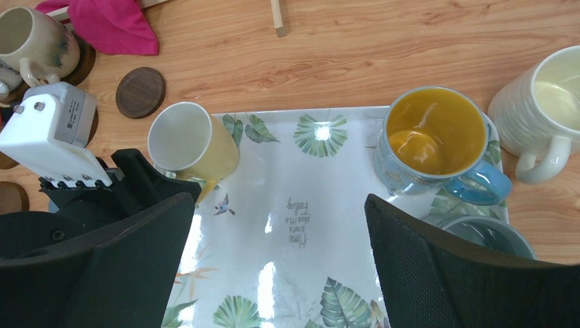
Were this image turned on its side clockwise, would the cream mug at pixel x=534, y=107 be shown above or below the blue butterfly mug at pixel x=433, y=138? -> Below.
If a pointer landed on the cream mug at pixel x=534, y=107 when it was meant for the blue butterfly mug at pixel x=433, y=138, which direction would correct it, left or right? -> Left.
